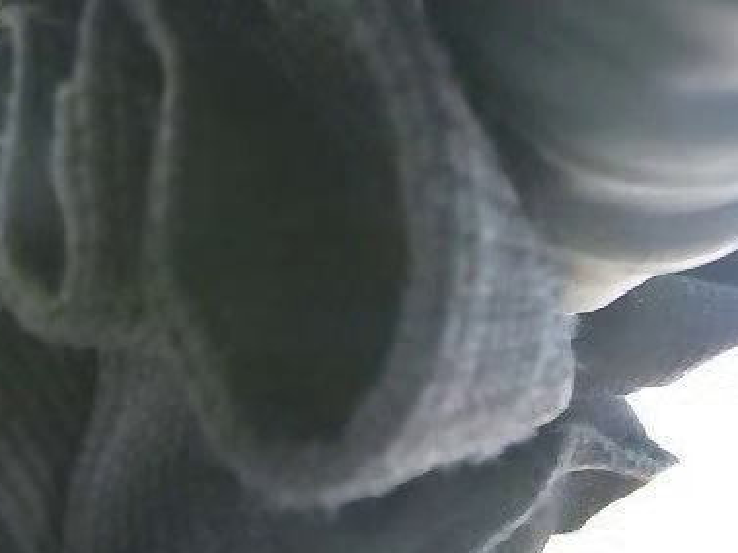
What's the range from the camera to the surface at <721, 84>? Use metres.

0.06 metres.

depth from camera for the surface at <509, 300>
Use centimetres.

7 centimetres.

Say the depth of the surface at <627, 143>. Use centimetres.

6 centimetres.

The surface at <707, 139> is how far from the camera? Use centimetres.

6 centimetres.

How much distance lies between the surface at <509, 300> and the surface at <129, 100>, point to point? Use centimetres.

4 centimetres.

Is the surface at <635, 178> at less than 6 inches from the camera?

Yep.

